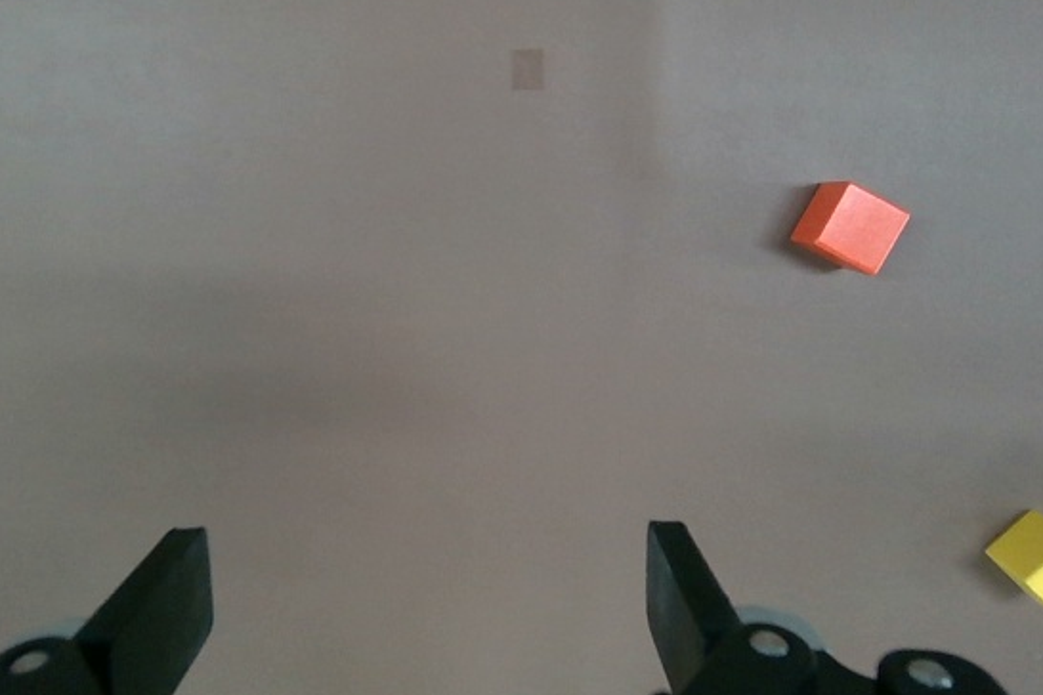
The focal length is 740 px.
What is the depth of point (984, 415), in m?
0.563
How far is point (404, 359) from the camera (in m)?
0.574
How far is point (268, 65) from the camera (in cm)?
55.6
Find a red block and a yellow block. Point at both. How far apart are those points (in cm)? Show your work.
Red block: at (849, 226), depth ≈ 50.7 cm
Yellow block: at (1040, 554), depth ≈ 53.7 cm
Offset in the image plane ≈ 28.5 cm
Depth offset = 53.7 - 50.7 = 3.0 cm
Total distance = √(offset in the image plane² + depth offset²) = √(28.5² + 3.0²) = 28.7 cm
